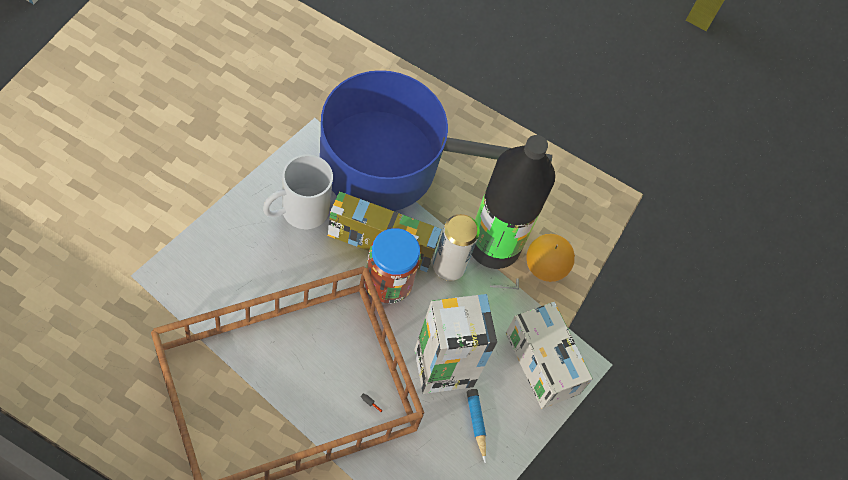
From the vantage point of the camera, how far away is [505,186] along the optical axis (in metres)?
1.509

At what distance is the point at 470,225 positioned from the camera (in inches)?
62.71

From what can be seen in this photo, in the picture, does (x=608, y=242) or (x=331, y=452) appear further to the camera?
(x=608, y=242)

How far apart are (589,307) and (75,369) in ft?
4.560

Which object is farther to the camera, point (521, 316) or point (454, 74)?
point (454, 74)

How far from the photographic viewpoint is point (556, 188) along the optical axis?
5.903 feet

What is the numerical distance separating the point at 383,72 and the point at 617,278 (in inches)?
44.94

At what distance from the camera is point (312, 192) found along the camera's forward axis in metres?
1.731

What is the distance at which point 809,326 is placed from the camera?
2.664 metres

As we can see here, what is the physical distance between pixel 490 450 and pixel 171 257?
0.568 metres

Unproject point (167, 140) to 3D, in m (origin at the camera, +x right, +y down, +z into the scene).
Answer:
(-0.417, -0.162, 1.744)

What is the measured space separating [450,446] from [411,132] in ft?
1.768

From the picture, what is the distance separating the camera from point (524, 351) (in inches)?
63.54

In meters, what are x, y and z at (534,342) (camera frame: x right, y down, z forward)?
(0.164, 0.152, 1.590)

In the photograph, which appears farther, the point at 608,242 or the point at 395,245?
the point at 608,242

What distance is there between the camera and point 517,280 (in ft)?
5.604

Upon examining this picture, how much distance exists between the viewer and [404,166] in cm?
177.4

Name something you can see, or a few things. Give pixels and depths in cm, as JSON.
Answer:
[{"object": "marker", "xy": [477, 420], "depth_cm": 158.3}, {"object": "can", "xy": [455, 247], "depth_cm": 158.8}]
